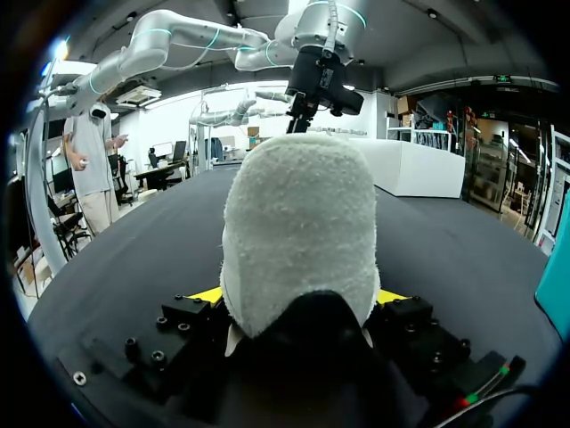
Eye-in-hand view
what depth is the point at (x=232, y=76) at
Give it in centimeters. 354.3 cm
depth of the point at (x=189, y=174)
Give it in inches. 80.2 in
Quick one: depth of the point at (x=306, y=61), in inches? 7.5 in
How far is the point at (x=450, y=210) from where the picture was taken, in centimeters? 34.6 cm
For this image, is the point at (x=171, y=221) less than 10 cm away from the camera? Nope
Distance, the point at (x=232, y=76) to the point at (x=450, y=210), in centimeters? 525.9 cm
